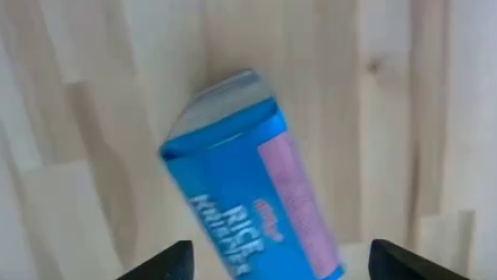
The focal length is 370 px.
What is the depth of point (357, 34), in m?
0.22
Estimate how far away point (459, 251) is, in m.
0.29
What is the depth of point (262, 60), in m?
0.22
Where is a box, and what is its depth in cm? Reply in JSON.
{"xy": [253, 211], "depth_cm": 11.9}
